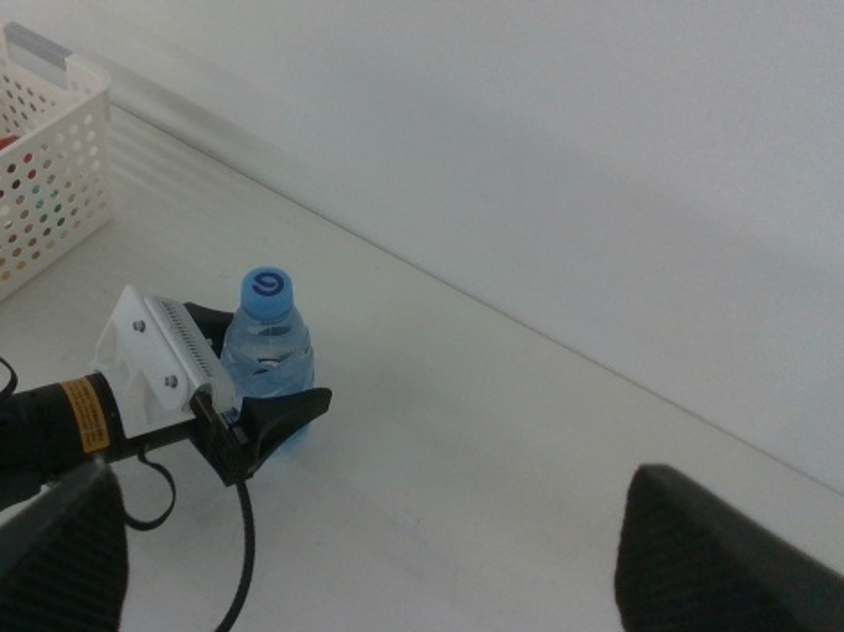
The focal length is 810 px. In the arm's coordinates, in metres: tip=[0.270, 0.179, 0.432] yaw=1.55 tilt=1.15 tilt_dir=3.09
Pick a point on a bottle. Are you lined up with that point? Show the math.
Bottle: pixel (266, 352)
Spot straight below the gripper: below the image
Error right in the image ≈ -0.028 m
Error up in the image ≈ 0.286 m
Image right, in the arm's axes = (cos(yaw), sin(yaw)) = (cos(1.55), sin(1.55)) = (0.021, 1.000)
Image up, in the arm's axes = (-sin(yaw), cos(yaw)) = (-1.000, 0.021)
Move = error right × image right + error up × image up = -0.028 × (0.021, 1.000) + 0.286 × (-1.000, 0.021) = (-0.287, -0.022) m
New position = tip + move = (0.270, 0.179) + (-0.287, -0.022) = (-0.017, 0.157) m
Distance to move = √((-0.287)² + (-0.022)²) = 0.288 m
Lined up (within 0.02 m)? 0.288 ≥ 0.02, so no
